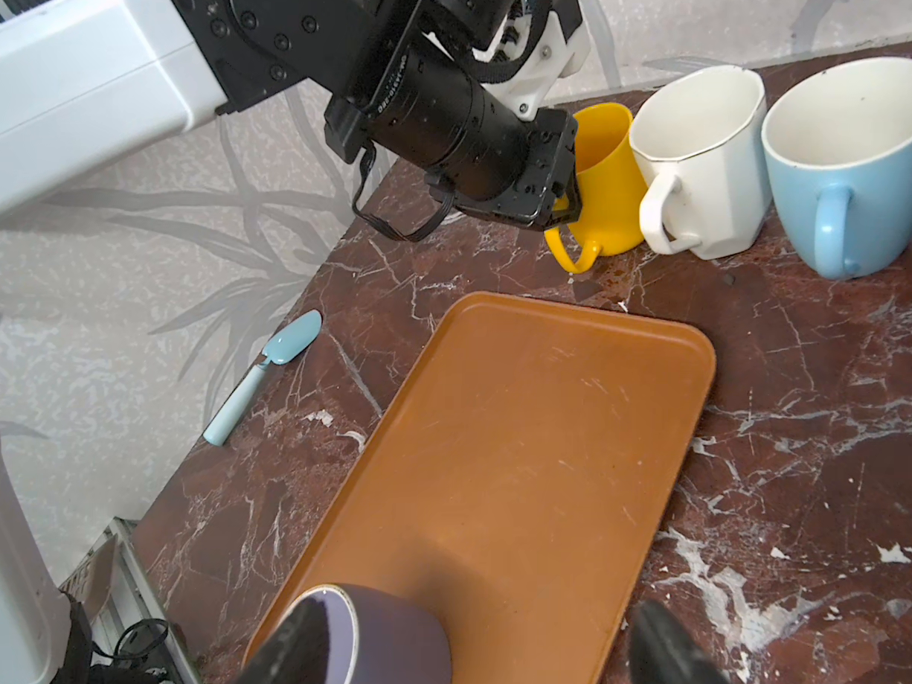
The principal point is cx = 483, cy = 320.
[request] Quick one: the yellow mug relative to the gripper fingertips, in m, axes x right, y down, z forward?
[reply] [0.116, -0.134, 0.333]
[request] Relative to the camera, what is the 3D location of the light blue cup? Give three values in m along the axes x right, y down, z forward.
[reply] [0.239, -0.121, 0.312]
